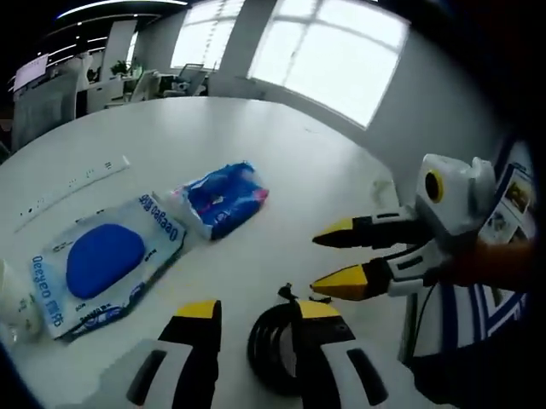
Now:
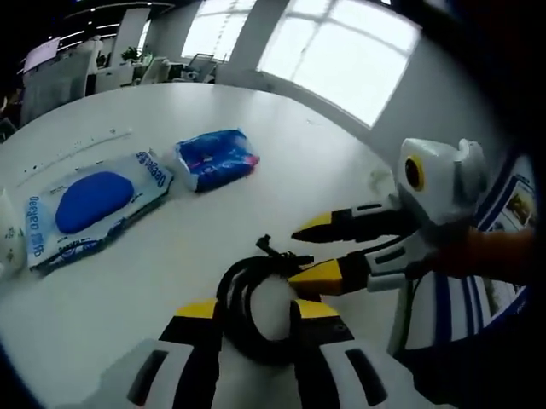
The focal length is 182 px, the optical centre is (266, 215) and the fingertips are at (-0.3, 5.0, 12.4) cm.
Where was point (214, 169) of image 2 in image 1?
[227, 214]
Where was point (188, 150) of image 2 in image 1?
[196, 195]
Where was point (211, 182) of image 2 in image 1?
[224, 229]
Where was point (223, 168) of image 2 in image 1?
[235, 211]
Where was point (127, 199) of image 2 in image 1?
[140, 257]
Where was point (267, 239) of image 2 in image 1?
[288, 287]
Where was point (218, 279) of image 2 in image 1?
[248, 330]
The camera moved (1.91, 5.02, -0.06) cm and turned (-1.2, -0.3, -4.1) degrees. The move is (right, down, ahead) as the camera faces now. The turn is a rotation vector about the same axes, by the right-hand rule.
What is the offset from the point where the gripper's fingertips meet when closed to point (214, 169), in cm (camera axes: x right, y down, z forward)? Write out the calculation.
In image 1: (227, 214)
Lens distortion: too large to triangulate
Estimated depth ~ 22.5 cm
Right of the camera ~ -6.8 cm
Down from the camera ~ -6.0 cm
Offset = (right, down, depth) - fingertips = (-6.8, -6.0, 22.5) - (-0.3, 5.0, 12.4) = (-6.5, -11.0, 10.1) cm
Would the fingertips close on that exact spot? no
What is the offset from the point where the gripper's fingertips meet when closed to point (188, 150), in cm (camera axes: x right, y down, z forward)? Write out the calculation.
In image 1: (196, 195)
Lens distortion: too large to triangulate
Estimated depth ~ 22.2 cm
Right of the camera ~ -10.8 cm
Down from the camera ~ -8.9 cm
Offset = (right, down, depth) - fingertips = (-10.8, -8.9, 22.2) - (-0.3, 5.0, 12.4) = (-10.5, -13.9, 9.8) cm
Would the fingertips close on that exact spot? no
